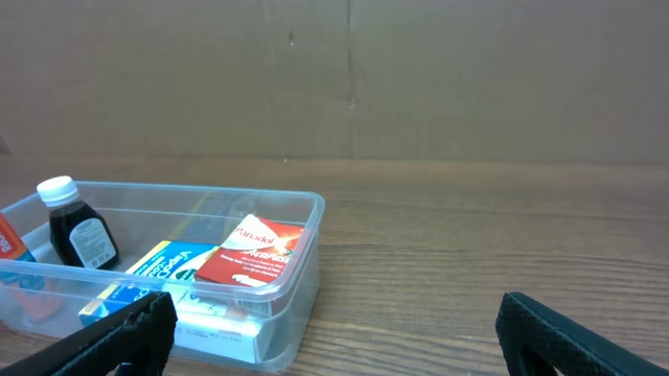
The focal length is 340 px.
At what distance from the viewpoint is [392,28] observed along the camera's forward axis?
540 millimetres

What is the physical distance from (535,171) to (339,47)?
0.381m

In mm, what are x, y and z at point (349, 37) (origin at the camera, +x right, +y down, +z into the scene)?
(30, -247, 558)

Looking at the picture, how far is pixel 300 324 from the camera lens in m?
0.286

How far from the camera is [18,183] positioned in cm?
64.8

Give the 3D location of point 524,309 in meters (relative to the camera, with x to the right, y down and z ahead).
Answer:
(0.047, 0.030, 0.081)

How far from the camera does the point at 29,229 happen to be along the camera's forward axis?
0.352 meters

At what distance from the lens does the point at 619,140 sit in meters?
0.545

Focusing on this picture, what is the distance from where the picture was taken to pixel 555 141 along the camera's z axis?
56.5cm

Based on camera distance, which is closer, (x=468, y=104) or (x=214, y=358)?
(x=214, y=358)

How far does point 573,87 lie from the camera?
1.721 ft

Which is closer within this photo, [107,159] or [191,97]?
[191,97]

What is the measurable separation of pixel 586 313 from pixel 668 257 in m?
0.144

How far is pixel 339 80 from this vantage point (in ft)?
1.940

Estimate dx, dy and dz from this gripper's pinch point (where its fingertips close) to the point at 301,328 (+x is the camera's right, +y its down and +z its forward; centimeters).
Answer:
(-2.6, 8.7, 19.7)

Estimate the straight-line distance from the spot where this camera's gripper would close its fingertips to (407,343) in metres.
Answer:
0.223

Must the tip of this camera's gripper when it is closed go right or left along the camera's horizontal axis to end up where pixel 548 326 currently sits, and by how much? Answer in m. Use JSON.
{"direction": "right", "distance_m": 0.047}

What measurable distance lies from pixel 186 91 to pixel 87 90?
0.226 meters

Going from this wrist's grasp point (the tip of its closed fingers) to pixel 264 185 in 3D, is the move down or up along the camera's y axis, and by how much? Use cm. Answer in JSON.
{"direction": "up", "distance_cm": 3.7}

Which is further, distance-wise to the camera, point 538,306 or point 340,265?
point 340,265

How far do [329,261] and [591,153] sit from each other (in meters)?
0.491

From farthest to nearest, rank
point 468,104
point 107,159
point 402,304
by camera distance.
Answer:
1. point 107,159
2. point 468,104
3. point 402,304

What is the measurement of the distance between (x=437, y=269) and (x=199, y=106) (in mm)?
537

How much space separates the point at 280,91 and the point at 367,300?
16.71 inches

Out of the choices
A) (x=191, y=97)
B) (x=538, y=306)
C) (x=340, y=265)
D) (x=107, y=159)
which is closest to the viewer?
(x=538, y=306)

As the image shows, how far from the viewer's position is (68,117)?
2.393 feet

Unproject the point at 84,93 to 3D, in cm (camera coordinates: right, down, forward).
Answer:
(-51.2, -19.3, 69.4)
